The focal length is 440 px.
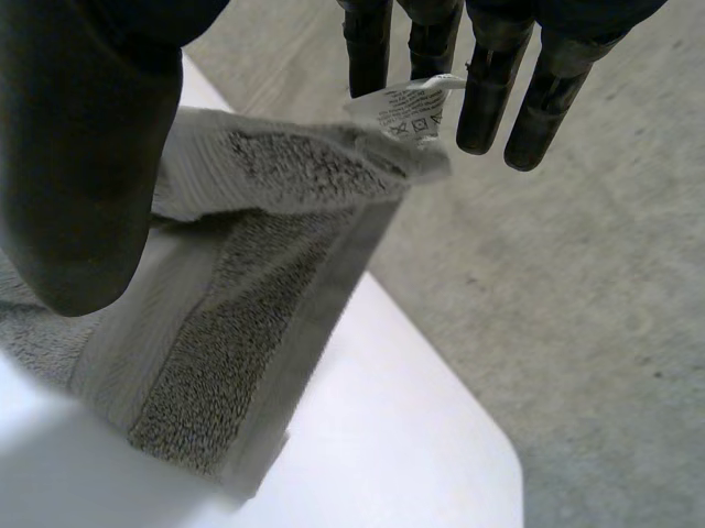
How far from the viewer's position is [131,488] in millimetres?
225

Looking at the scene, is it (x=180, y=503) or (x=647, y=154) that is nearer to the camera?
(x=180, y=503)

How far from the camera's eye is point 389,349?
530 mm

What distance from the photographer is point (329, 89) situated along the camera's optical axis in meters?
0.605

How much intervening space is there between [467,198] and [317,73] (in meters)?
0.272

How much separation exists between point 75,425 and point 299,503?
14.9 cm

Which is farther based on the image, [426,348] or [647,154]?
[426,348]

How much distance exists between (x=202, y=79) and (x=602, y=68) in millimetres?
539

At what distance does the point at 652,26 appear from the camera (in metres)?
0.465

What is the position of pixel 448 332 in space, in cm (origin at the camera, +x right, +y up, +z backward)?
(14.3, -10.4, -62.0)

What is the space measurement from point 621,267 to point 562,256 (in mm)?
68

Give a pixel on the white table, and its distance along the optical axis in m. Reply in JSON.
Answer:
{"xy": [386, 441], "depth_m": 0.405}

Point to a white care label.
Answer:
(407,110)

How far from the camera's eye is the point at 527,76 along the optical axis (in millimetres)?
516

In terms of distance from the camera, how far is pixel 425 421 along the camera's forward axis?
0.481 metres

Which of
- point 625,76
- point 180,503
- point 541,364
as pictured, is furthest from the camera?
point 541,364

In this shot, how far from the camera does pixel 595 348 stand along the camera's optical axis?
55.5 cm

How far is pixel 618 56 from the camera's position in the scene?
48.1 cm

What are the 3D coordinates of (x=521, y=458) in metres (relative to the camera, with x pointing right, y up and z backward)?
(0.250, -0.286, -0.622)
